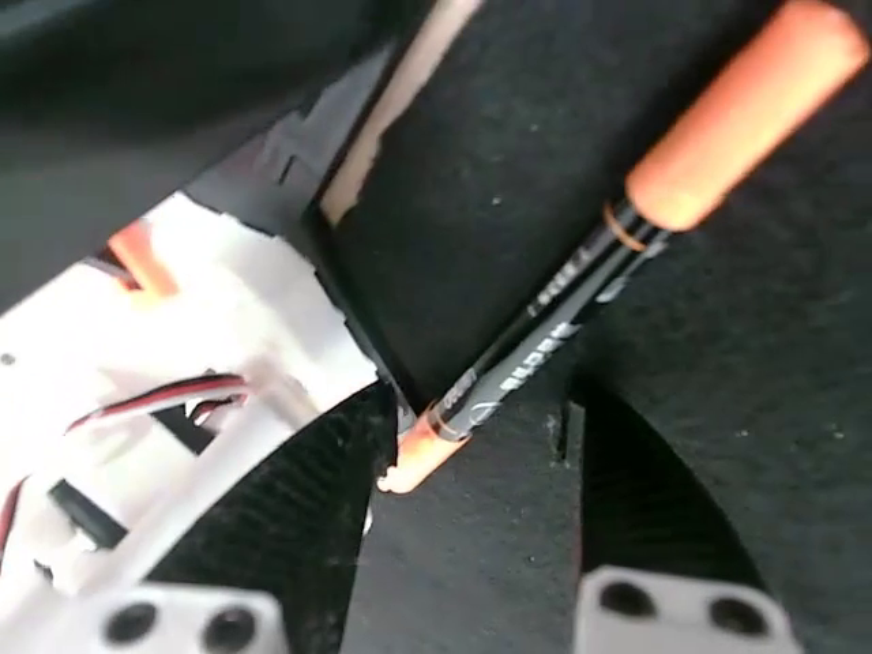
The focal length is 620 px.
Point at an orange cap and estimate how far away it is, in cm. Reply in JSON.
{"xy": [810, 48], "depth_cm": 7.1}
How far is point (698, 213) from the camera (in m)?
0.089
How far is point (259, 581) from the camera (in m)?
0.084
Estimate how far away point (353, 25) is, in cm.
8.9
